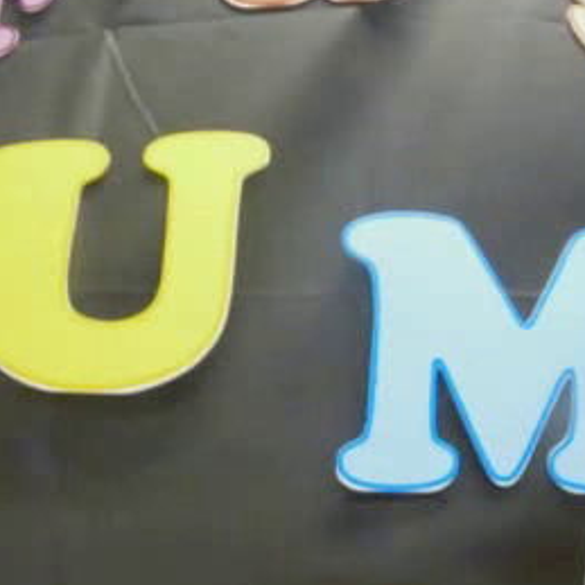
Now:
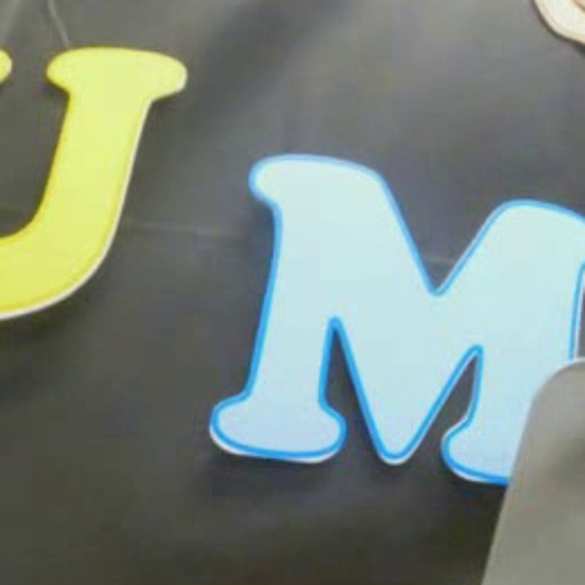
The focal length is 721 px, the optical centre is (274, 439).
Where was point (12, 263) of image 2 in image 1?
[143, 339]
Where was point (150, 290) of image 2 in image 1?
[268, 350]
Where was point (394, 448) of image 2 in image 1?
[503, 471]
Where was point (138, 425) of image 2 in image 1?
[272, 473]
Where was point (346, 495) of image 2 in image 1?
[466, 518]
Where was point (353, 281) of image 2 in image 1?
[449, 322]
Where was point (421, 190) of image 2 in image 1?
[499, 229]
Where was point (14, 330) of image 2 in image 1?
[151, 398]
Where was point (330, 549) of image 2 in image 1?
[458, 569]
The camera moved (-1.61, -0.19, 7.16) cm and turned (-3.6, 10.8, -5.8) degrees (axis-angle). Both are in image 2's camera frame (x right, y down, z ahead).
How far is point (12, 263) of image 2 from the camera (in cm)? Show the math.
Match in image 1: (143, 339)
Lens distortion: too large to triangulate
Estimated depth: about 64.2 cm
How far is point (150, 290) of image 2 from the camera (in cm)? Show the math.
Match in image 1: (268, 350)
Lens distortion: too large to triangulate
Estimated depth: about 66.2 cm
